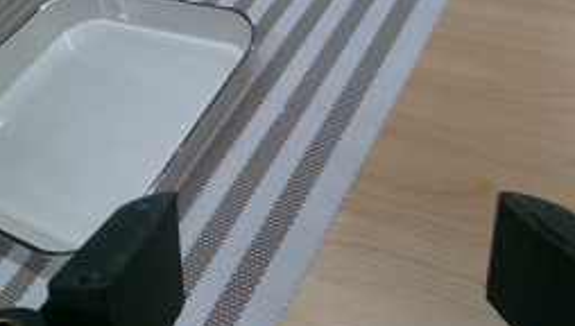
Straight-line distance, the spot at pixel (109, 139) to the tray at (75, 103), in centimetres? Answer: ~4.0 cm
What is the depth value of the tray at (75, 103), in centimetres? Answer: The depth is 26.6 cm.
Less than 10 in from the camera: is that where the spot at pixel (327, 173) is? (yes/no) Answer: Yes.
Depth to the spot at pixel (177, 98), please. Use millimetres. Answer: The depth is 250 mm.
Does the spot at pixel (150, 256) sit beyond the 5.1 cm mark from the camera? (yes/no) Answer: Yes.
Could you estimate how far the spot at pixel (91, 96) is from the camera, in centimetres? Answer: It's 26.6 cm away.
